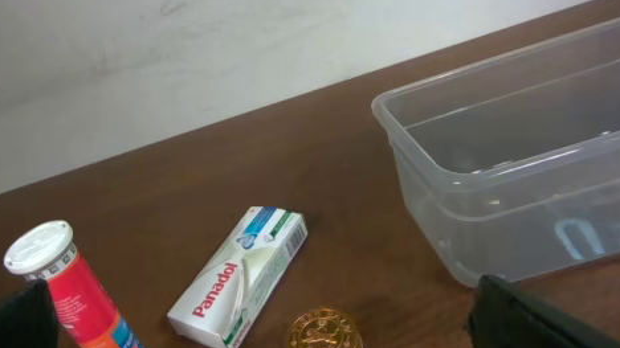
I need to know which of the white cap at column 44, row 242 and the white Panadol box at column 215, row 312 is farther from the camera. white Panadol box
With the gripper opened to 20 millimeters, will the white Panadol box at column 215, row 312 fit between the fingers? No.
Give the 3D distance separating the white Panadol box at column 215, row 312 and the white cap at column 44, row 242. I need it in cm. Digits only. 12.8
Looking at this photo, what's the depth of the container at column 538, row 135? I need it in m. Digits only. 0.355
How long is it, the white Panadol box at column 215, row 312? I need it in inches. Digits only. 4.6
